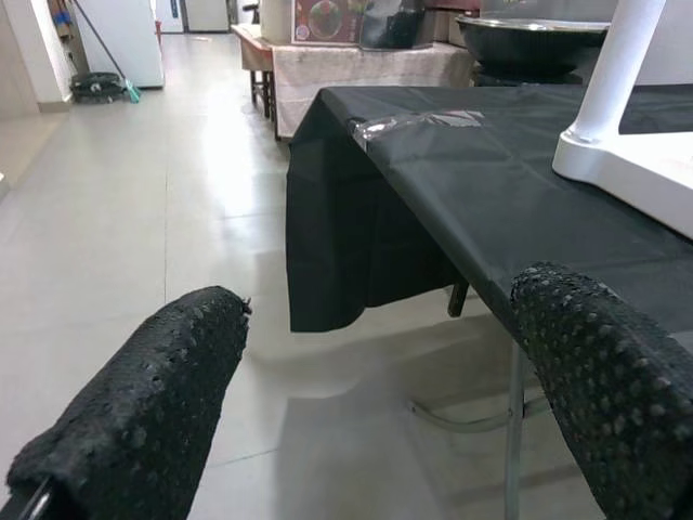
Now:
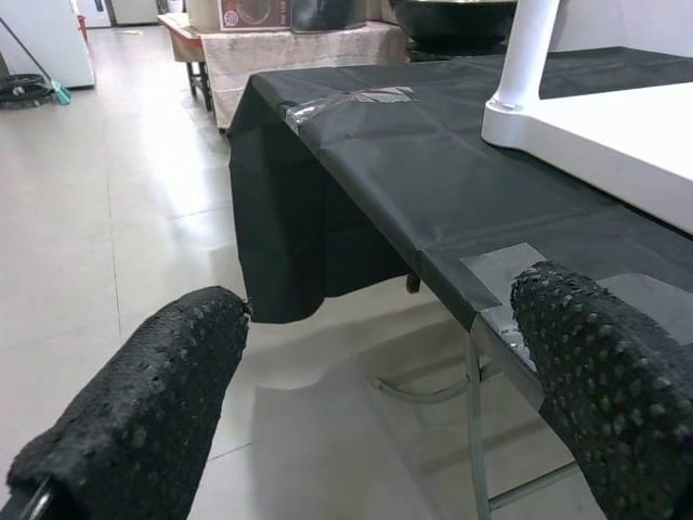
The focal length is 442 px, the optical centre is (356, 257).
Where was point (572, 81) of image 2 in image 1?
[648, 117]
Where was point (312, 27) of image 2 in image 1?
[379, 45]
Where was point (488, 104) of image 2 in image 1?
[563, 135]
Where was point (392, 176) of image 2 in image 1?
[461, 201]
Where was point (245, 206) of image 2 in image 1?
[299, 214]
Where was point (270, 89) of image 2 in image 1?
[339, 104]
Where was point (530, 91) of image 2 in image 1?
[609, 125]
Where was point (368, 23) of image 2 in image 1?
[435, 44]
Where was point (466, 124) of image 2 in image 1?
[537, 153]
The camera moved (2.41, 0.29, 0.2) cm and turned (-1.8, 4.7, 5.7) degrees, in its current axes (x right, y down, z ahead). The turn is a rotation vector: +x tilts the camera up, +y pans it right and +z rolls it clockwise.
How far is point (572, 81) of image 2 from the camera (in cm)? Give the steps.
In image 1: (648, 117)
Lens distortion: small
Corrected for the turn = (648, 117) rotated by (1.8, -4.7, -5.7) degrees = (586, 83)
Shift in x = 586 - 572 = 14 px
Pixels from centre = 586 - 356 = 230 px
Depth = (focal length * move right - pixels from centre * move ahead) / shift = (442 * 2.41 - 230 * 0.2) / 14 = (1065.22 - 46) / 14 = 1019.22 / 14 = 72.8 cm
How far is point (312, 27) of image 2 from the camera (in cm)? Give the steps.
In image 1: (379, 45)
Lens distortion: small
Corrected for the turn = (379, 45) rotated by (1.8, -4.7, -5.7) degrees = (321, 28)
Shift in x = 321 - 312 = 9 px, too small to triangulate
Depth ≈ 121.9 cm
